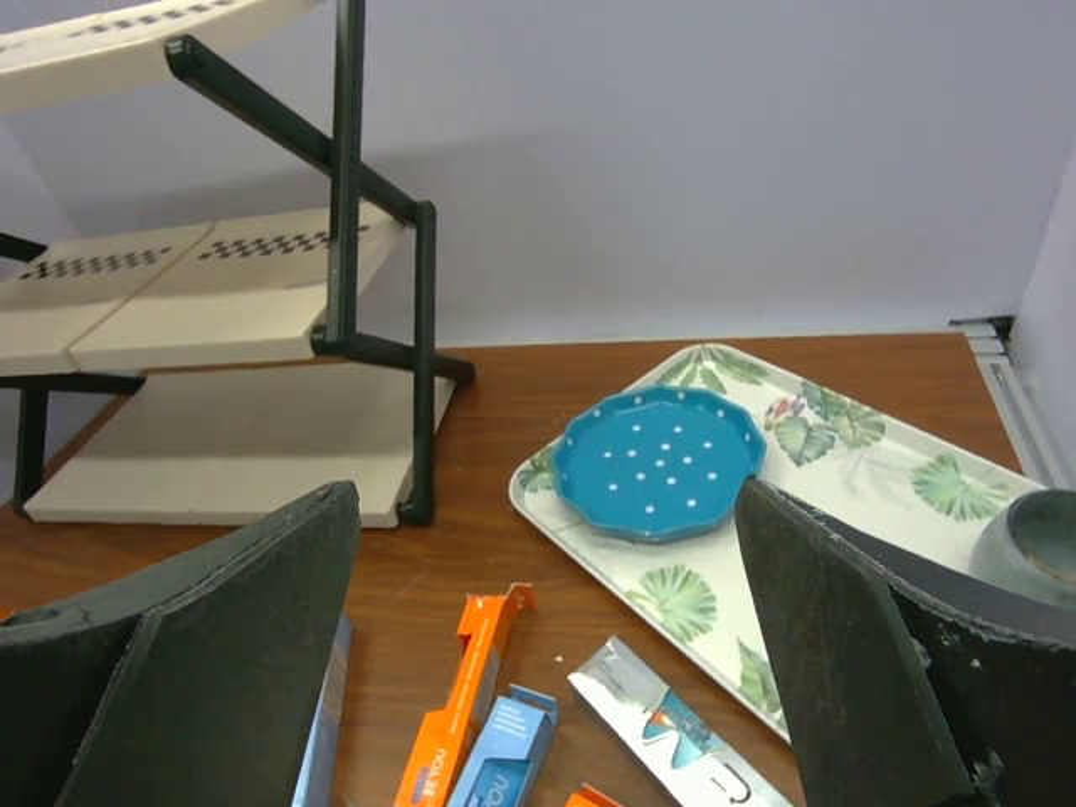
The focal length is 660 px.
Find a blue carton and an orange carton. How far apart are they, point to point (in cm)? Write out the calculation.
Blue carton: pixel (513, 743), depth ≈ 43.5 cm
Orange carton: pixel (439, 752), depth ≈ 43.6 cm
Gap in the image plane ≈ 5.0 cm
Depth gap = 43.6 - 43.5 = 0.1 cm
Straight-line distance = √(gap in the image plane² + depth gap²) = √(5.0² + 0.1²) = 5.0 cm
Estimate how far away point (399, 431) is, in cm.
71.5
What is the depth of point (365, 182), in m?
0.56
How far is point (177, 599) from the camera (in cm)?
8.2
